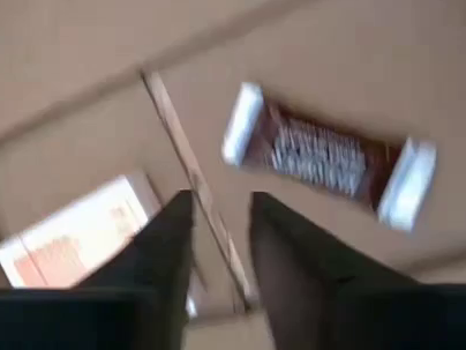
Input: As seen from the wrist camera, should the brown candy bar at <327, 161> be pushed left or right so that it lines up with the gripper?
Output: left
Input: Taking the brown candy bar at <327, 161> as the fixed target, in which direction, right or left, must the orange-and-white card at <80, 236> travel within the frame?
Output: right
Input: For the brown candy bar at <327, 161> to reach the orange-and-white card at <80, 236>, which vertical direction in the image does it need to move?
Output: down
